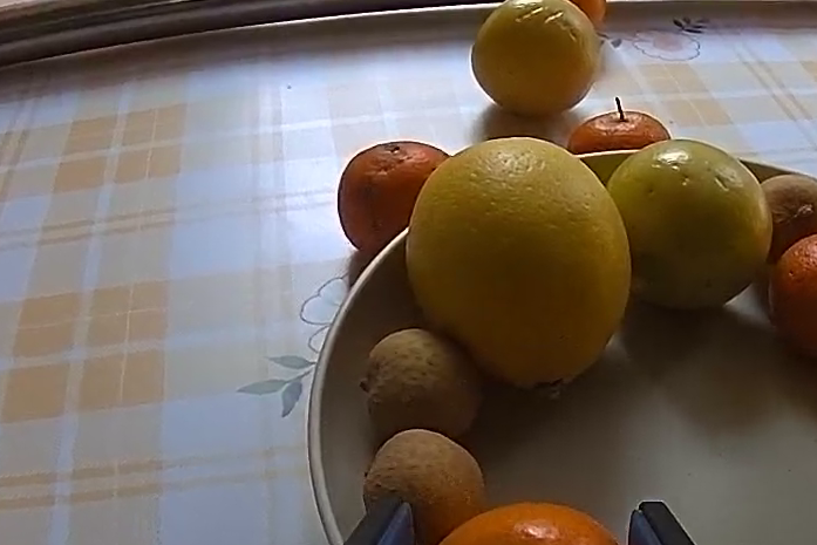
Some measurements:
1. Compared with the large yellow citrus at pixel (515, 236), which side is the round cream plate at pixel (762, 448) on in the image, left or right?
right
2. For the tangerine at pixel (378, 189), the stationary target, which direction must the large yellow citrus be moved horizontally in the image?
left
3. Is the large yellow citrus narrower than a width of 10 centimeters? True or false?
true
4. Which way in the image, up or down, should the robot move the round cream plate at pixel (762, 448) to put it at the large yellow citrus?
up
